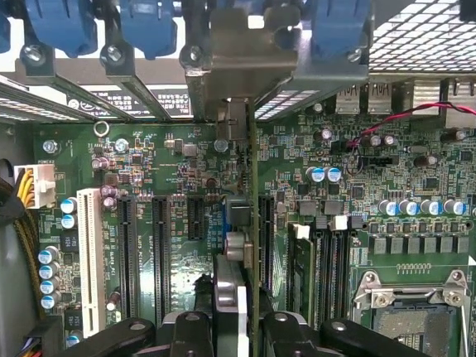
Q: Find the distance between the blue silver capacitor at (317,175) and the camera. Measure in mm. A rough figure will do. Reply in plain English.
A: Maybe 188mm.
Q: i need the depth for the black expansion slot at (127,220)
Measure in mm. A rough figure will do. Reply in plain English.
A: It's about 192mm away.
